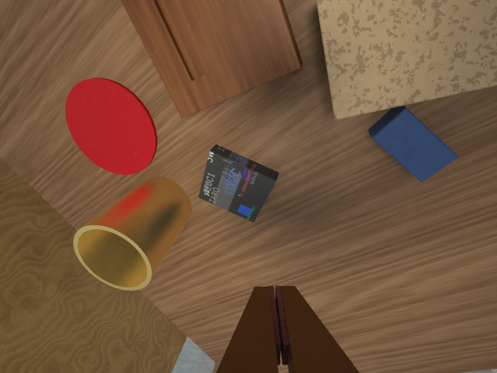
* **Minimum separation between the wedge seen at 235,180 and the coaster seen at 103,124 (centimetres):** 6
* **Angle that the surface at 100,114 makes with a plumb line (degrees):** 90
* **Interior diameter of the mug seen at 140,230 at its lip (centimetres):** 6
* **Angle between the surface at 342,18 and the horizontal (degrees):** 0
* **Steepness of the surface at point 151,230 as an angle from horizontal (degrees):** 88
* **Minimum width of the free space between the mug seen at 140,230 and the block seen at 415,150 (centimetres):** 18
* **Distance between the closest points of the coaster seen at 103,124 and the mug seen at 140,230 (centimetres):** 1
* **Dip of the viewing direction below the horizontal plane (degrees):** 58
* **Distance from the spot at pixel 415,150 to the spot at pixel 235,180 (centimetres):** 15
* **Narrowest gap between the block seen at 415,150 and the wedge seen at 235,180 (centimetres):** 8
